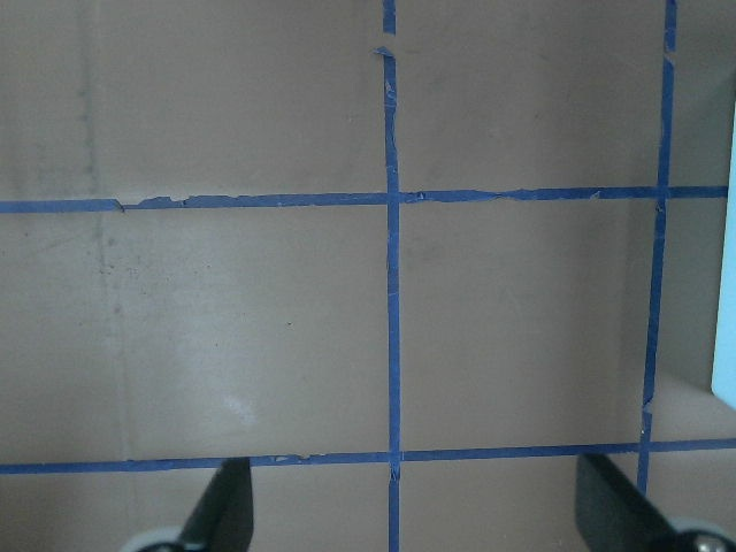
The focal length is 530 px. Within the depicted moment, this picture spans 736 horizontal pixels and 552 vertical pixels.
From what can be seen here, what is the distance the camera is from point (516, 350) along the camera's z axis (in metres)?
0.489

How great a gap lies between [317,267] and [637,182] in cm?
29.2

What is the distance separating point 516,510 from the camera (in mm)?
516

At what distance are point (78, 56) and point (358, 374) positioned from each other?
35.8 cm

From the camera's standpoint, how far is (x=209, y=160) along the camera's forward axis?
452mm

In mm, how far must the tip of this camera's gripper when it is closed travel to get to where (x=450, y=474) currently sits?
377

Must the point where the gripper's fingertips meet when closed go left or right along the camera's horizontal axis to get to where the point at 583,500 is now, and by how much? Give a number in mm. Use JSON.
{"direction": "right", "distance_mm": 44}

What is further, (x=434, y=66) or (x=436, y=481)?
(x=436, y=481)

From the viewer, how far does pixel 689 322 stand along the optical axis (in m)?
0.491

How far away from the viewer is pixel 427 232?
1.538 feet

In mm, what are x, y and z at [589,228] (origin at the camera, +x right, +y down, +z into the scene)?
(191, -39, 473)

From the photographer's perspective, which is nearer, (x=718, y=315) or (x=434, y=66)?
(x=434, y=66)

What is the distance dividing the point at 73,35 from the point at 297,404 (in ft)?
1.202

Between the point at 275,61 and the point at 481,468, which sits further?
the point at 481,468

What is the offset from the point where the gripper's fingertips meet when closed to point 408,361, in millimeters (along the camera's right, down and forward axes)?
(20, 22, 328)

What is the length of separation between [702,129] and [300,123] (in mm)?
349

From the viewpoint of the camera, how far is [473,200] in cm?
46.6

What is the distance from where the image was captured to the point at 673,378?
19.65 inches

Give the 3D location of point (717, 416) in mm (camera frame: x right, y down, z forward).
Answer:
(328, 139, 507)

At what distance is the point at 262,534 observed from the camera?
0.510 meters

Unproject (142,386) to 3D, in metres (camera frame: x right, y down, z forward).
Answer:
(-0.212, 0.104, 0.482)

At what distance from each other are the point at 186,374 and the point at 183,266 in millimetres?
99

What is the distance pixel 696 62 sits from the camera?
0.454 metres

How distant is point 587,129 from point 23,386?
0.551 m

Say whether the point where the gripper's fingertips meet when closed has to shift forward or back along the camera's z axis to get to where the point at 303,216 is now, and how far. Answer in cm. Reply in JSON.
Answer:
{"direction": "forward", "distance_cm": 30.3}
